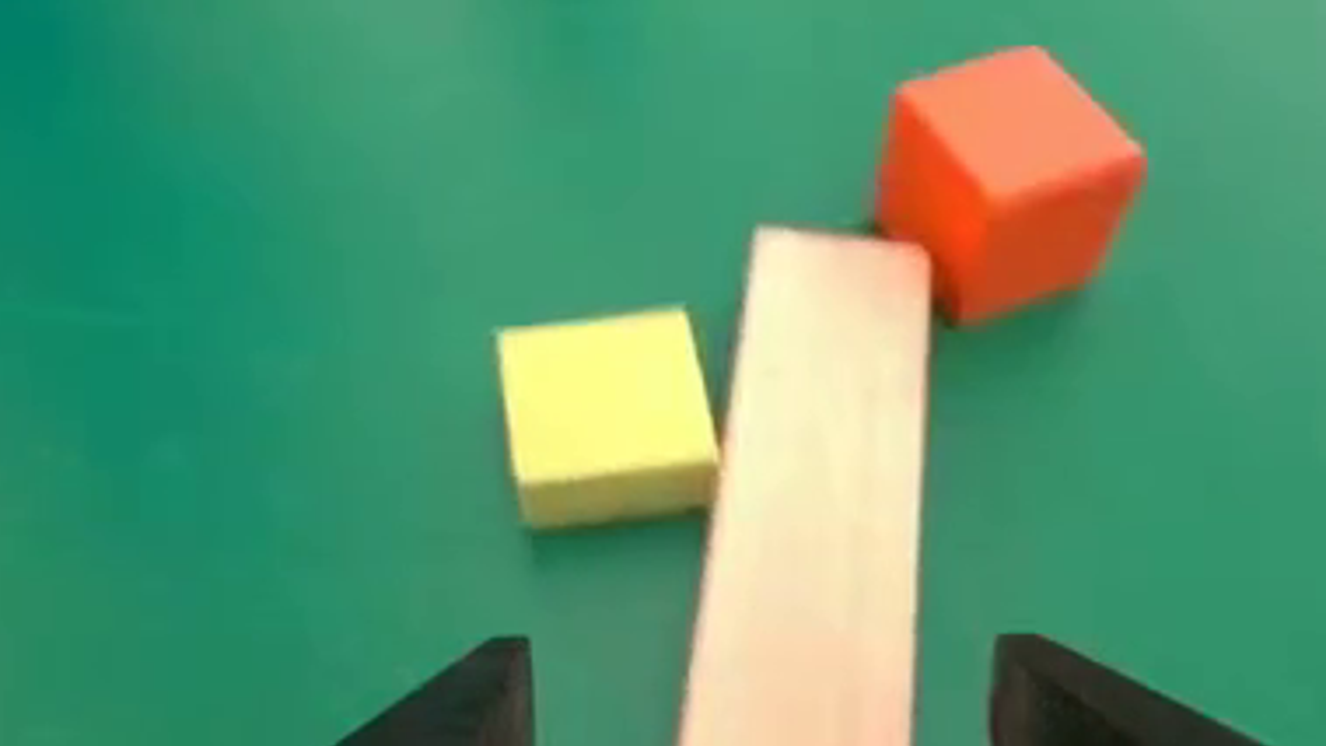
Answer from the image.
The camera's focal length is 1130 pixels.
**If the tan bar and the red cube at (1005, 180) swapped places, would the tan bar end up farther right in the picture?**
Yes

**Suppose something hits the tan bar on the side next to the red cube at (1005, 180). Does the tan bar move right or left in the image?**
Left

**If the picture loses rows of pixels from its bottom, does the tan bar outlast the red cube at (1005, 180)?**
No

